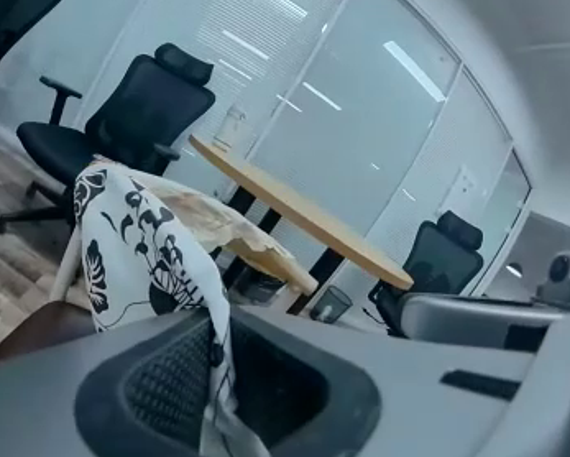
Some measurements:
The distance from the surface at x=132, y=22 to the surface at x=395, y=132 is 1.87 m.
The real-world distance between the surface at x=391, y=2 and the surface at x=316, y=161 is approximately 1.28 m.
The vector from the surface at x=404, y=145 to the surface at x=138, y=28 has a length of 1.93 m.
The distance from the camera to the surface at x=316, y=161 is 1.59 m.
The z-distance from the camera to the surface at x=138, y=28 is 0.96 m.
Along the camera's viewing axis, the surface at x=395, y=132 is 1.67 m out.
The camera sees the surface at x=391, y=2 at a depth of 1.32 m.
Measured from the camera, the surface at x=404, y=145 is 1.73 m away.
